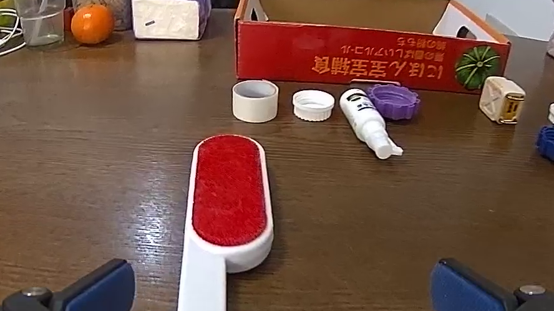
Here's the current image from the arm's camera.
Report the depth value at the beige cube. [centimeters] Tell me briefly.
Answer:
It's roughly 45.9 cm from the lens.
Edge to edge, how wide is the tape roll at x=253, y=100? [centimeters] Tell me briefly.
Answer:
Roughly 4.2 cm.
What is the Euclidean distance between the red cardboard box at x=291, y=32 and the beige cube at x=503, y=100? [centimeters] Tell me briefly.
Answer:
It comes to 24.1 cm.
